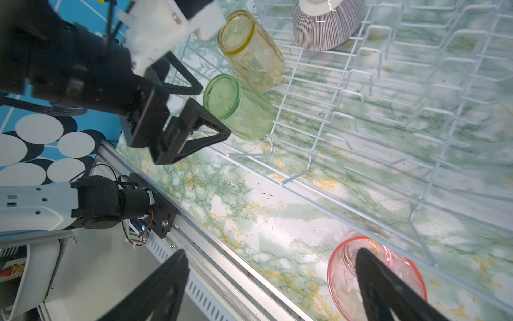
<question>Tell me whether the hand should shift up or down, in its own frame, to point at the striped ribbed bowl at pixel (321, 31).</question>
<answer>up</answer>
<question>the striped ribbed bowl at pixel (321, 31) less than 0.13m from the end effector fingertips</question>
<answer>no</answer>
